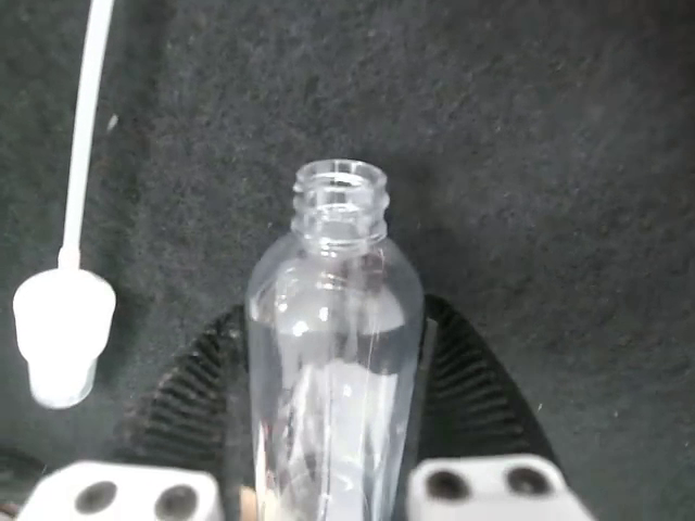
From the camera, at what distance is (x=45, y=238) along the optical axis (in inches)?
5.19

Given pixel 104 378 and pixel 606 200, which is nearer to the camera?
pixel 606 200

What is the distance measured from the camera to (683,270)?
0.123 m

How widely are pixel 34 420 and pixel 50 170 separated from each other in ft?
0.337

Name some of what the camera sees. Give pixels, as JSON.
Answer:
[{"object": "clear bottle", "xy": [331, 326]}]

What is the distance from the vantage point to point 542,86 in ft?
0.335

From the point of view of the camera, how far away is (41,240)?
5.21 inches

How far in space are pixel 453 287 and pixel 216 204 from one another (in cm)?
6.4

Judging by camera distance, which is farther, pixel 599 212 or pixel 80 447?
pixel 80 447

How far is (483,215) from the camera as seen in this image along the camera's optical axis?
0.118m

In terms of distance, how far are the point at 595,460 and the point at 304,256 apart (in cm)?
12.2

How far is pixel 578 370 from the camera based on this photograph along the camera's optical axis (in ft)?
0.465

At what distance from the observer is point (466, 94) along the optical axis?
104 millimetres

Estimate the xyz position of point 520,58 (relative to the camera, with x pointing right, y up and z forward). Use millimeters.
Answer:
(36, 40, 100)

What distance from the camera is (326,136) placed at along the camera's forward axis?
0.363 ft

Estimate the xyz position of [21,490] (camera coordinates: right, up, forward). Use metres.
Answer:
(-0.128, -0.094, 0.195)

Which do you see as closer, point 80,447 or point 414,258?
point 414,258

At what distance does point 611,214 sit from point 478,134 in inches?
1.51
